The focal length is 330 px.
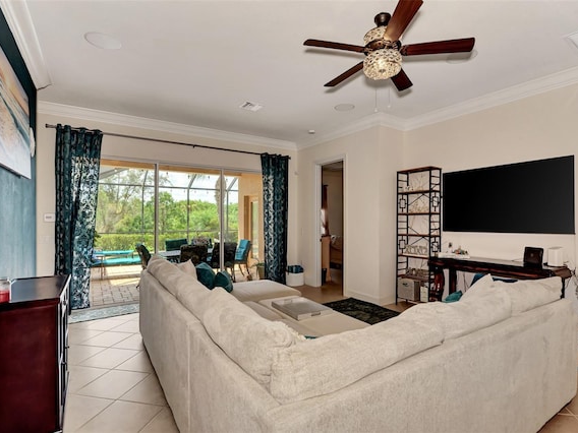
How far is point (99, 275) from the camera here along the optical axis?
4914 mm

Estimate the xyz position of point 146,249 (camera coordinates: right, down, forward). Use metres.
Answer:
(-2.16, 0.50, 4.99)

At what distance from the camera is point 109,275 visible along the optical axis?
5.07 meters

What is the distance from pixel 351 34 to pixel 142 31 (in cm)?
173

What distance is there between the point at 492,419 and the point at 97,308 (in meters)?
4.84

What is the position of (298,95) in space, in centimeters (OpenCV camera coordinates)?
(13, -152, 406)

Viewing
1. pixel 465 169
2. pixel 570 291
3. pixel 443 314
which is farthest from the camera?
pixel 465 169

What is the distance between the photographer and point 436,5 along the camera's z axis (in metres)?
2.31

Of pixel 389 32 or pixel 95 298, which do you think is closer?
pixel 389 32

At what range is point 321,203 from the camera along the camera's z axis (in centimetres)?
622

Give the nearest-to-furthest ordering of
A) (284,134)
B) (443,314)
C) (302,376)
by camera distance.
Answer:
(302,376), (443,314), (284,134)

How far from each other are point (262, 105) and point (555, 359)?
13.0ft

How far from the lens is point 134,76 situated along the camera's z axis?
3589 millimetres

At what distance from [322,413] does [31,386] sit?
1908 mm

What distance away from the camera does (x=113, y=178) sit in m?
5.00

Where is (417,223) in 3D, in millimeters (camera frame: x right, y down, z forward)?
(1960, 100, 4880)

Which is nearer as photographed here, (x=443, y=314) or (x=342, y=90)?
(x=443, y=314)

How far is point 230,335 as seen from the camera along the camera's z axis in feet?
4.36

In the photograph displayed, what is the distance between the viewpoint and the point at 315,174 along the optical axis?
609 centimetres

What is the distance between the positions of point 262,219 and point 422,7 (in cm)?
451

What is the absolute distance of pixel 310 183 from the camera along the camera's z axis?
619 centimetres

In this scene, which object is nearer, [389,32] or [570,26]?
[389,32]

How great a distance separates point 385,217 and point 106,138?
4266 mm
